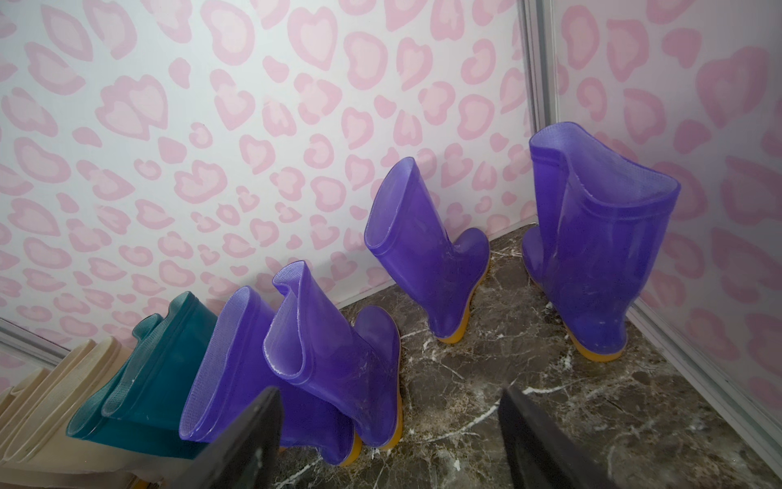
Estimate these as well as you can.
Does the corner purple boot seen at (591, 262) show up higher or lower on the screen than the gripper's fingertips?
Higher
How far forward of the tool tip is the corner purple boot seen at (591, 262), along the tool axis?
16.9 cm
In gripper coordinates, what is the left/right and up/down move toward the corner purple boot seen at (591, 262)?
Right 19.5 cm, then down 4.3 cm
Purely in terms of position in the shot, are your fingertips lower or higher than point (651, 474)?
Higher
